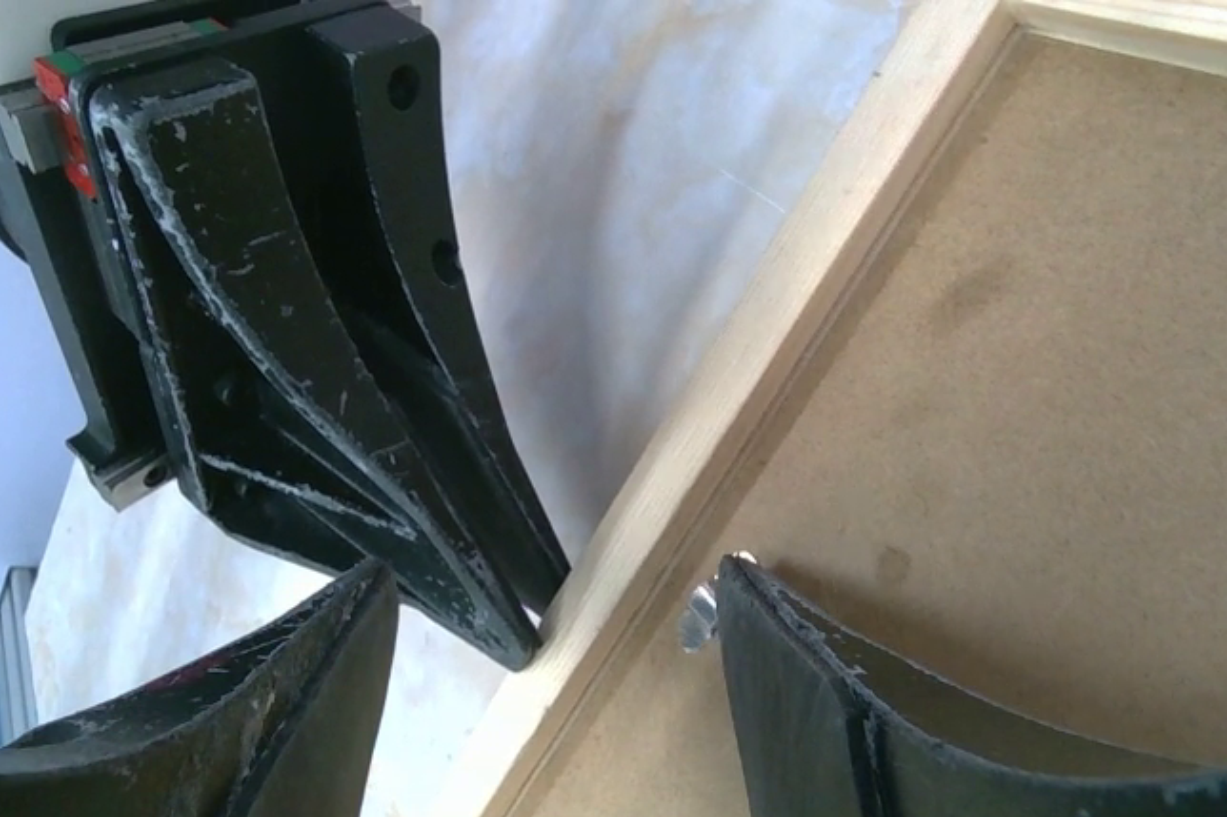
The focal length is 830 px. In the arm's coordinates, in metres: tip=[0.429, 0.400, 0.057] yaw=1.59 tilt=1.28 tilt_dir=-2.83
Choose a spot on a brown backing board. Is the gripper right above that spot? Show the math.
Brown backing board: pixel (1069, 477)
Where the gripper would land: (639, 588)
Error right in the image ≈ 0.078 m
Error up in the image ≈ 0.009 m
Image right, in the arm's axes = (cos(yaw), sin(yaw)) = (cos(1.59), sin(1.59)) = (-0.019, 1.000)
Image up, in the arm's axes = (-sin(yaw), cos(yaw)) = (-1.000, -0.019)
Move = error right × image right + error up × image up = 0.078 × (-0.019, 1.000) + 0.009 × (-1.000, -0.019) = (-0.010, 0.078) m
New position = tip + move = (0.429, 0.400) + (-0.010, 0.078) = (0.419, 0.478) m
Length of the move = √((-0.010)² + 0.078²) = 0.079 m
Lined up (within 0.02 m)? 0.079 ≥ 0.02, so no
